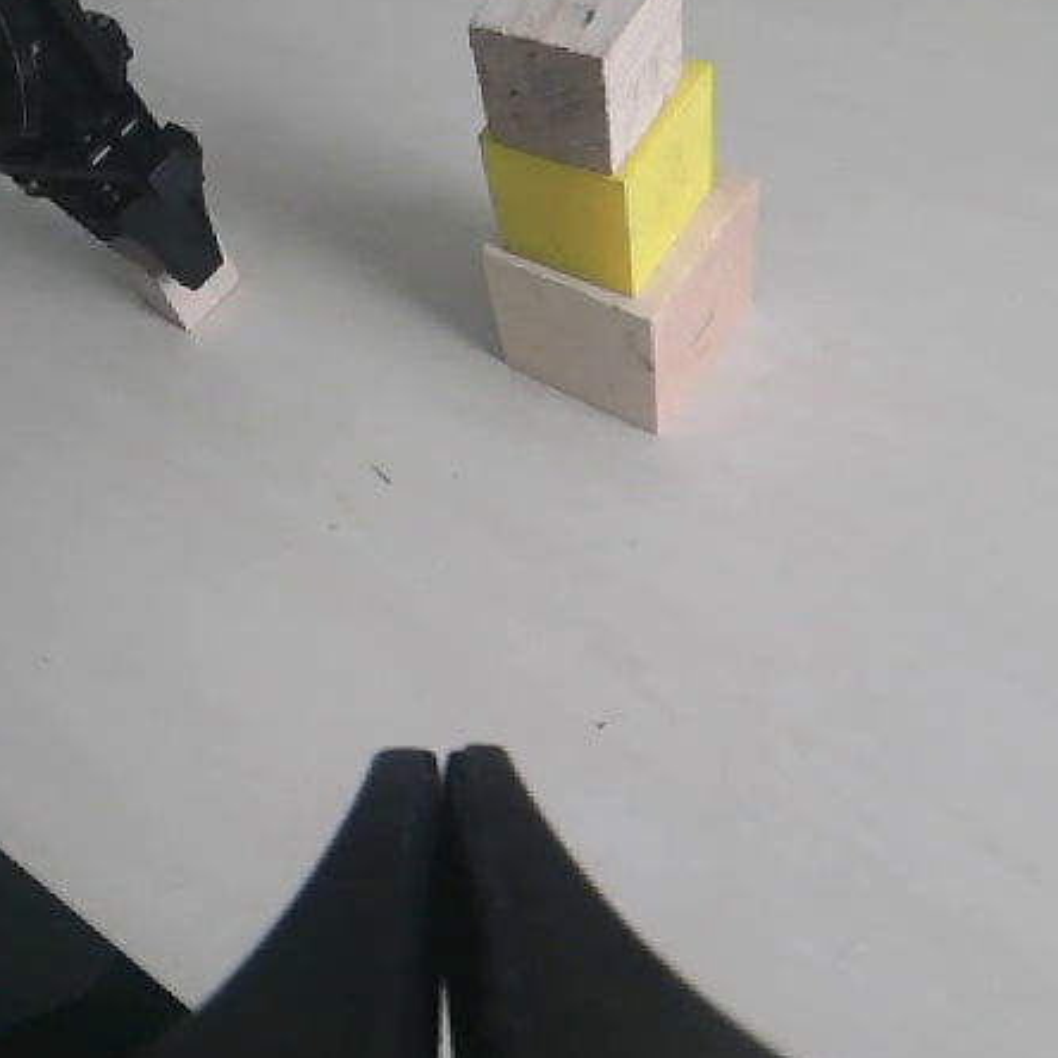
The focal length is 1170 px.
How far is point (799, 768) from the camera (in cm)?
42.1
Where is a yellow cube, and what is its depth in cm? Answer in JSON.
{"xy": [599, 227], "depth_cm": 41.8}
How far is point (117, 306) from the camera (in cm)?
60.4
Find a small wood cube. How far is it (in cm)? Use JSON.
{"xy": [577, 60], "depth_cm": 35.8}
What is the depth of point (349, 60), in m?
0.657
